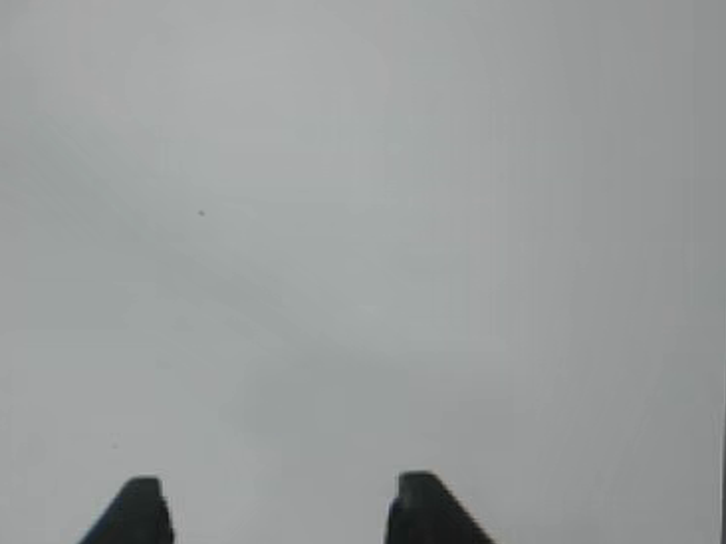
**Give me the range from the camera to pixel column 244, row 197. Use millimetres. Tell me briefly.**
Somewhere near 335 mm.

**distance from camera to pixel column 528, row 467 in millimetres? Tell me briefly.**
It's about 389 mm away.

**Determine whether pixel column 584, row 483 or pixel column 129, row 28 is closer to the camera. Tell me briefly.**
Pixel column 129, row 28.

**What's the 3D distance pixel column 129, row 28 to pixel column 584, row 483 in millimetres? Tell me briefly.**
Looks like 248 mm.

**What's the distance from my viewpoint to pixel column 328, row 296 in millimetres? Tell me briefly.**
It's 350 mm away.

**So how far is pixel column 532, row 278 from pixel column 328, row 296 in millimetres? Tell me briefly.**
I'd say 85 mm.

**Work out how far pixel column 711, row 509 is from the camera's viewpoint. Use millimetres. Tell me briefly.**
About 426 mm from the camera.

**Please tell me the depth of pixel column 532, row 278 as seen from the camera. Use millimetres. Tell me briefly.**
Maybe 384 mm.

